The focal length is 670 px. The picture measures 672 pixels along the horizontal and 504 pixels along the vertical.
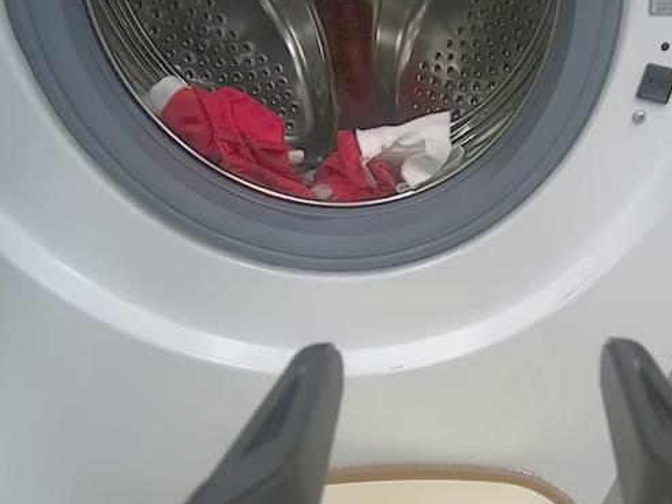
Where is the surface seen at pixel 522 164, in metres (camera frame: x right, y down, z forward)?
(0.116, -0.055, 0.403)

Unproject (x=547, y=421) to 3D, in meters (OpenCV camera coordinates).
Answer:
(0.165, 0.135, 0.505)

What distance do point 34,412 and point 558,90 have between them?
0.417 metres

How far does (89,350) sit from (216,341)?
79 mm

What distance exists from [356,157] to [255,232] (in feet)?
0.323

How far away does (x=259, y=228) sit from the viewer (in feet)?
1.448

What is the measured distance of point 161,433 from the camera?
51.8cm

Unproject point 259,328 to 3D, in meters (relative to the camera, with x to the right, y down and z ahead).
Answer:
(-0.051, 0.054, 0.480)

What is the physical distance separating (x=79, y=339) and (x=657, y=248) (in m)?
0.384

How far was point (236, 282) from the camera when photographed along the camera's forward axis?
0.460 meters

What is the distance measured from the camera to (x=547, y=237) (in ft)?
1.415

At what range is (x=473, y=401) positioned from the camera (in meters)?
0.494

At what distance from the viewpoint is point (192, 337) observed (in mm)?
476

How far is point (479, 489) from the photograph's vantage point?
0.527 m

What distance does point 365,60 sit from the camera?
65.4cm

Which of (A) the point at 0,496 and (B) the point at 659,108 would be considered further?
(A) the point at 0,496

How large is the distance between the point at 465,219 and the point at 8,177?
0.269m

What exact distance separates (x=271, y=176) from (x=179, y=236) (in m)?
0.090

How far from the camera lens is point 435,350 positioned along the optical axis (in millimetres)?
475
